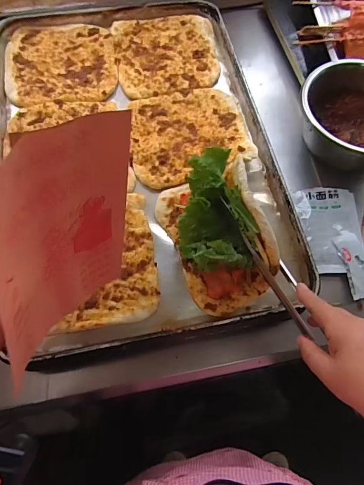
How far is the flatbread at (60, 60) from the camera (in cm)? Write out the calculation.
Endpoints: (4, 65), (116, 65)
True span: about 19.4 cm
Apparent span = 116 - 4 = 112 px
Focal length: about 360 px
Distance = focal length * true span / apparent span = 360 * 19.4 / 112 = 62.4 cm
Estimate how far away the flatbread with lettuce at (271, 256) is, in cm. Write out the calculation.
Endpoints: (184, 184), (242, 308)
True span: about 17.1 cm
Apparent span = sqrt((242 - 184)^2 + (308 - 184)^2) = 137 px
Distance = focal length * true span / apparent span = 360 * 17.1 / 137 = 44.9 cm
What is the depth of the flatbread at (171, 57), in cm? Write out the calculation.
Endpoints: (117, 62), (215, 46)
True span: about 17.7 cm
Apparent span = sqrt((215 - 117)^2 + (62 - 46)^2) = 99 px
Distance = focal length * true span / apparent span = 360 * 17.7 / 99 = 64.4 cm
